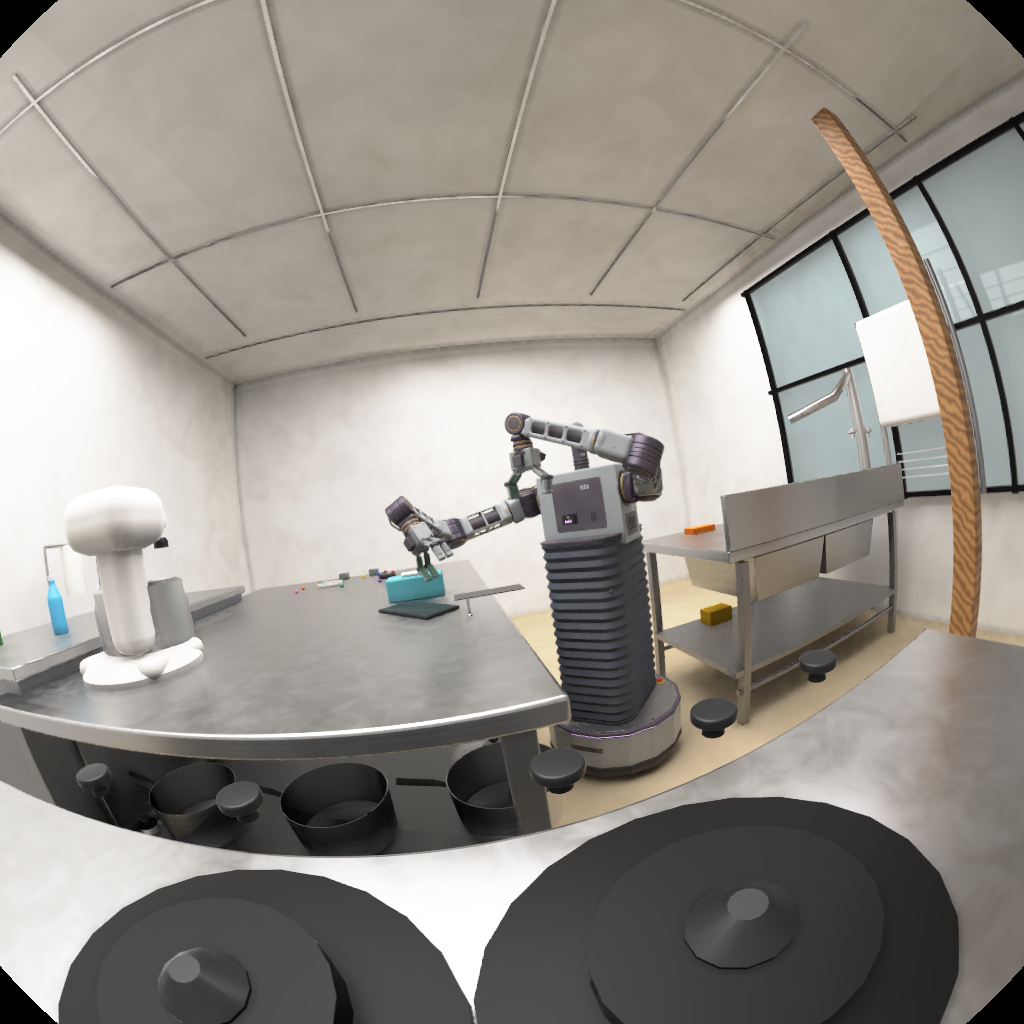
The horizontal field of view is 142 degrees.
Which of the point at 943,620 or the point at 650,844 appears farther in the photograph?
the point at 943,620

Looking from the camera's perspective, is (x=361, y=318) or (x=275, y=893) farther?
(x=361, y=318)

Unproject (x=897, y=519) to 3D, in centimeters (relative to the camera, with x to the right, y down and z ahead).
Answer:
(243.0, 4.7, 179.6)

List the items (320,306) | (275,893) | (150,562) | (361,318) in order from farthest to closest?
(361,318)
(320,306)
(150,562)
(275,893)

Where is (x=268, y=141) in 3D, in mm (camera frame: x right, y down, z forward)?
(-1132, -1722, 1116)

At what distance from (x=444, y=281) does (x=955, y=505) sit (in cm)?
350.8

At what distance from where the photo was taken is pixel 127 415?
1.957 meters

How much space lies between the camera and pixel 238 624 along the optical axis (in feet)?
4.365

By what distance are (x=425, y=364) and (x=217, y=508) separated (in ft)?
8.622

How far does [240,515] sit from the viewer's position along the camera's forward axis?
149.45 inches

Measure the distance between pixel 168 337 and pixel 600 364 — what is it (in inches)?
176.04

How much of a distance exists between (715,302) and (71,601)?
18.341 ft

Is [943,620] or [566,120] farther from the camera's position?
[943,620]

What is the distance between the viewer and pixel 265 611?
157.5cm

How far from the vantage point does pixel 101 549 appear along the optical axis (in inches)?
25.03

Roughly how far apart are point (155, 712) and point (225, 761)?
1.013 meters

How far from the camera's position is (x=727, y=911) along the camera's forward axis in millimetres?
123

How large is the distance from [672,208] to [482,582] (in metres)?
2.685

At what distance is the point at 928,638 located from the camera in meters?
0.390

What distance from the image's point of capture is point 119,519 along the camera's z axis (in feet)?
2.103

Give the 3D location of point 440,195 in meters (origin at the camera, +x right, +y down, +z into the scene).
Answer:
(-0.415, -1.836, 1.878)

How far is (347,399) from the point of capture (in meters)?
4.034

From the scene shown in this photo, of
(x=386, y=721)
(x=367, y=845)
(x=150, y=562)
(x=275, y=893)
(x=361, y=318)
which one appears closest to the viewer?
(x=275, y=893)
